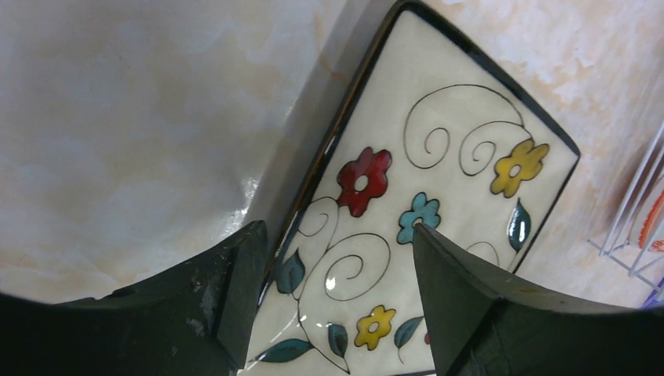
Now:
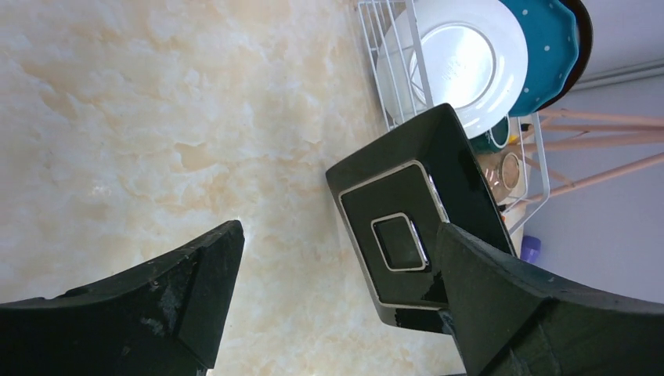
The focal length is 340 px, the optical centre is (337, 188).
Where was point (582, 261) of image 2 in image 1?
out of view
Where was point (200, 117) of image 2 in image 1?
out of view
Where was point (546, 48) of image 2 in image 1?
out of view
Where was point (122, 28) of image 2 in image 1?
out of view
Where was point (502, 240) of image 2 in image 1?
moved
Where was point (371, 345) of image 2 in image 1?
hidden
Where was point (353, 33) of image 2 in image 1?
out of view
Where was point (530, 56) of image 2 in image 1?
out of view
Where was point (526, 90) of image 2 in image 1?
out of view
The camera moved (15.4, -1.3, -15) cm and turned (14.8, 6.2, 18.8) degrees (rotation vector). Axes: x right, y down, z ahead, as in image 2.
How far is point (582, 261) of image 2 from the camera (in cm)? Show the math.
In image 1: out of view, so can't triangulate
Estimated depth ~ 76.2 cm
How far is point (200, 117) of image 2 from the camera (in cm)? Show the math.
In image 1: out of view, so can't triangulate
Estimated depth ~ 34.4 cm
